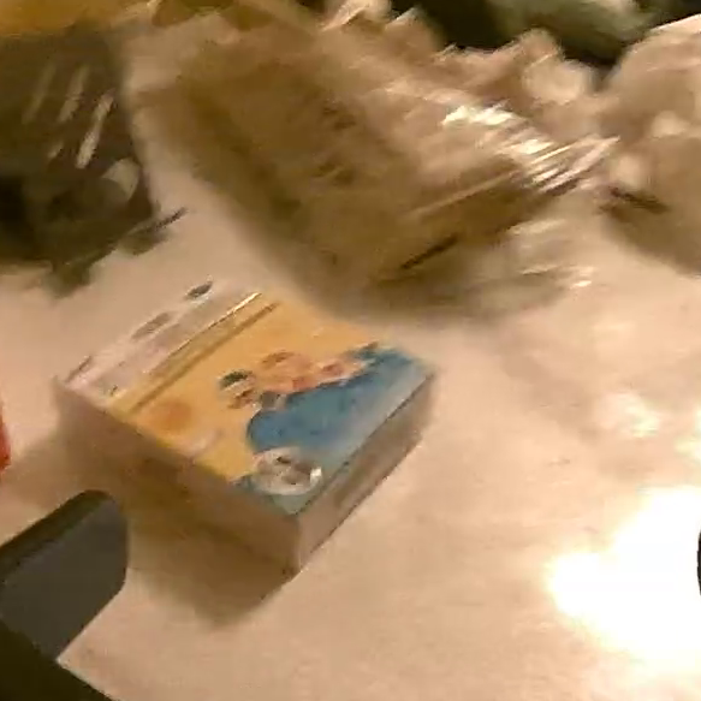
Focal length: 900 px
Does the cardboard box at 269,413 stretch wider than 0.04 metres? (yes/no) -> yes
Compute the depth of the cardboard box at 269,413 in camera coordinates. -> I'd say 21.0 centimetres.
